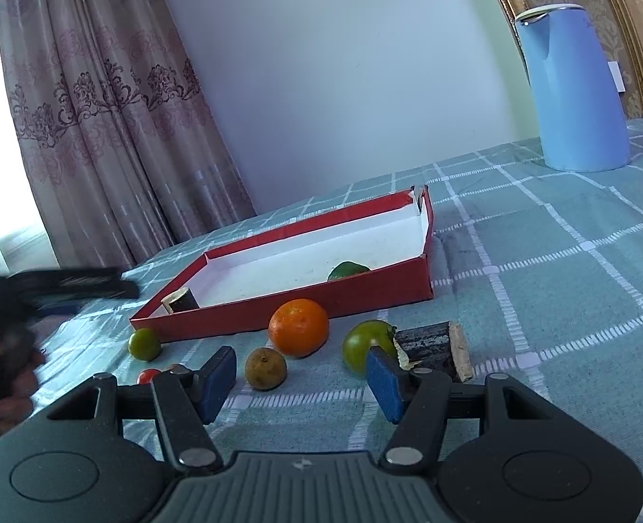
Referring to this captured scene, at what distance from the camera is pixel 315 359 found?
0.239m

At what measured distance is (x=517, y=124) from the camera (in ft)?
3.053

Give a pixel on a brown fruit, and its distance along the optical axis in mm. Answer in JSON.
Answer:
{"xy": [265, 369], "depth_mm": 217}

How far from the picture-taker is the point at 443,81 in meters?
0.981

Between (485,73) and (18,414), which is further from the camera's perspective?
(485,73)

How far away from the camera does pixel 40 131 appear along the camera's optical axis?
0.830 metres

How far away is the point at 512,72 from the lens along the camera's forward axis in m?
0.856

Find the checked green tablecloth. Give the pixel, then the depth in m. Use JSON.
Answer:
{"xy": [564, 294], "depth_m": 0.193}

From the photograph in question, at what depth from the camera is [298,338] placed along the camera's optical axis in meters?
0.238

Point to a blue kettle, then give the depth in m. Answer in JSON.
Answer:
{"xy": [571, 90], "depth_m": 0.333}

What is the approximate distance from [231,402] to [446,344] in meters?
0.148

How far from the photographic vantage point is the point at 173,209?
1.197m

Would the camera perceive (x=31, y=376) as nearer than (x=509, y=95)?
Yes

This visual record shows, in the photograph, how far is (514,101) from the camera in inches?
35.34

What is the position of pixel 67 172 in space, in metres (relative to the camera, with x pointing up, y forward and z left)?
(0.308, 0.931, 0.844)

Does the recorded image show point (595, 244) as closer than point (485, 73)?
Yes

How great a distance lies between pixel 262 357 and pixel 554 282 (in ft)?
0.687

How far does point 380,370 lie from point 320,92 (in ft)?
4.115

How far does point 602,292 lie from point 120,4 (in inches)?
68.56

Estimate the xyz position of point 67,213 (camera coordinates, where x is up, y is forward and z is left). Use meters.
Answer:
(0.161, 0.913, 0.811)
